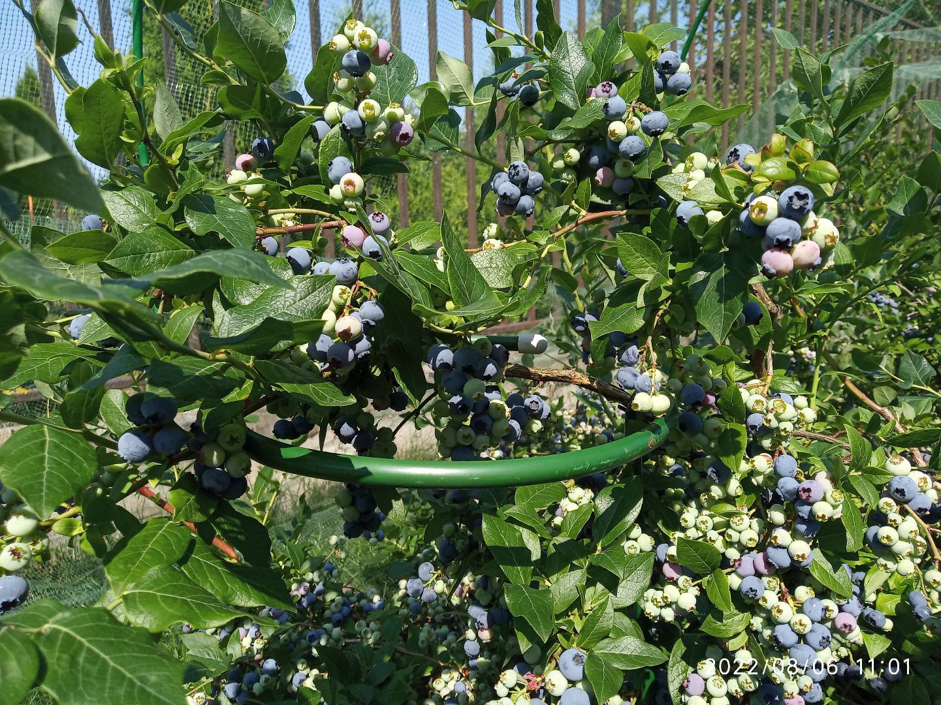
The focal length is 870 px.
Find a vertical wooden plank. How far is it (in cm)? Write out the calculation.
Pixel: (469, 140)
Endpoints: (467, 13), (471, 247)
Span in pixels = sqrt((471 - 467)^2 + (247 - 13)^2) = 234 px
Actual span: about 61.8 cm
Depth = focal length * actual span / span in pixels = 870 * 61.8 / 234 = 229.8 cm
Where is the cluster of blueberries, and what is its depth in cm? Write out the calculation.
Pixel: (479, 401)
Endpoints: (441, 344), (503, 442)
Span in pixels = sqrt((503 - 441)^2 + (442 - 344)^2) = 116 px
Actual span: about 8.6 cm
Depth = focal length * actual span / span in pixels = 870 * 8.6 / 116 = 64.5 cm
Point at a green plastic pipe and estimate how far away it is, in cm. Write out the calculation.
Pixel: (452, 468)
Endpoints: (256, 460), (663, 441)
Span in pixels = sqrt((663 - 256)^2 + (460 - 441)^2) = 407 px
Actual span: about 25.8 cm
Depth = focal length * actual span / span in pixels = 870 * 25.8 / 407 = 55.1 cm
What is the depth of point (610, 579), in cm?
71.6
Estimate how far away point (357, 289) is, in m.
0.580
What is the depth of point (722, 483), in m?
0.741
